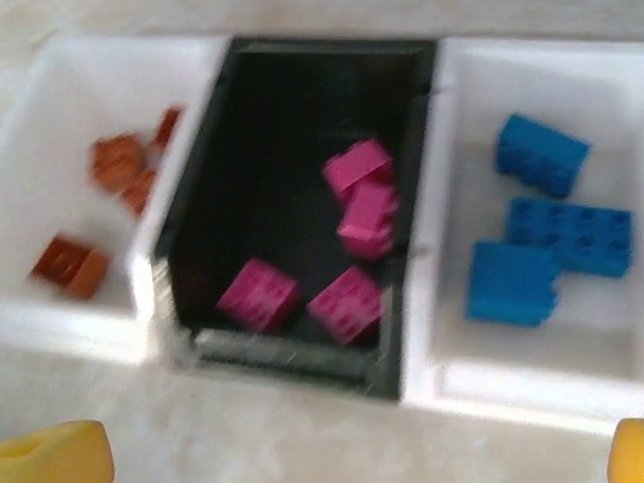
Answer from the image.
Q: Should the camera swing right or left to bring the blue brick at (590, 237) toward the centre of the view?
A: right
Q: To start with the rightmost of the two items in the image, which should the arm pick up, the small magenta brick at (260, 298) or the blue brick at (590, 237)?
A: the blue brick
